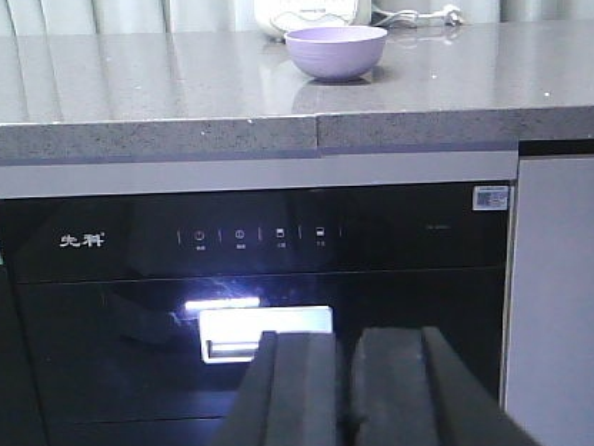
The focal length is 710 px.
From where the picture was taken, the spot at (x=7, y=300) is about thirty-five inches away.
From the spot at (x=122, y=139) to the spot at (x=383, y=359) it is twenty-nine inches.
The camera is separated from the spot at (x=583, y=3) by fifty-three inches.
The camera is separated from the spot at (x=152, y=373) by thirty-seven inches.
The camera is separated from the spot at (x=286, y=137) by thirty-one inches.
